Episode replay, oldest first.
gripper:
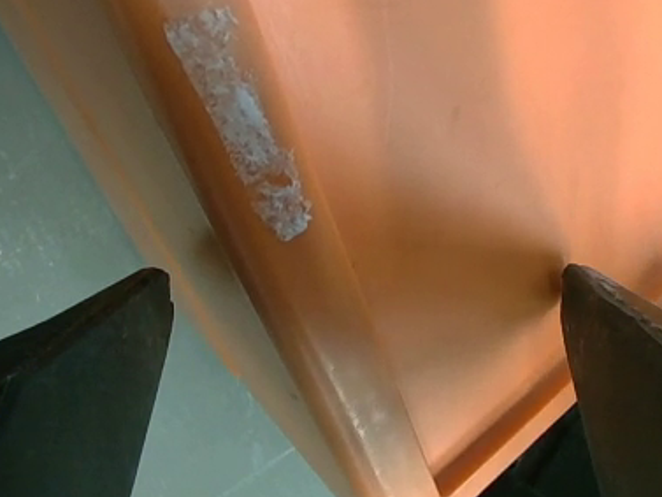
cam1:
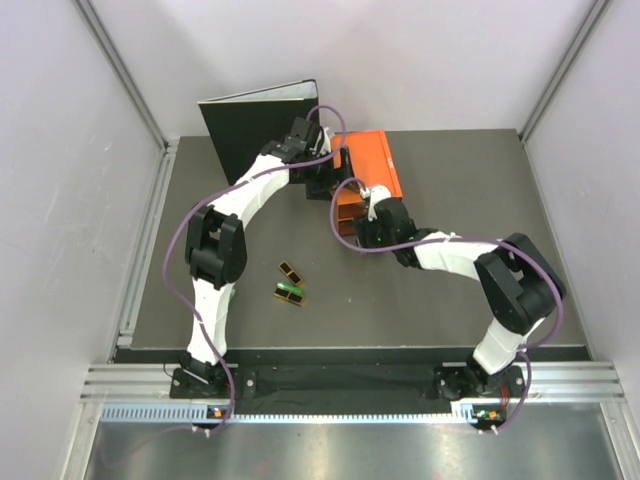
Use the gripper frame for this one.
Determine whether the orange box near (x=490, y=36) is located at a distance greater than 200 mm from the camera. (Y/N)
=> N
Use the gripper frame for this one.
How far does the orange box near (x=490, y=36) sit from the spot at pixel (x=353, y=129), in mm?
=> 29 mm
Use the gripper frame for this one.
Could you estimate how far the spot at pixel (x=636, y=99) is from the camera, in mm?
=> 138 mm
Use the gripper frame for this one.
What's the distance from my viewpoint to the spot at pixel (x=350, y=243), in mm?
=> 108 mm
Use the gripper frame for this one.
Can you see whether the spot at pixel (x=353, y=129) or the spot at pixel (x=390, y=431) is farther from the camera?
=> the spot at pixel (x=390, y=431)
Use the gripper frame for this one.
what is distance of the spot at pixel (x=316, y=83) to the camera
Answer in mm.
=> 93 mm
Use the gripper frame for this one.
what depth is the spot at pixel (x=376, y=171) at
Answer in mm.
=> 105 mm
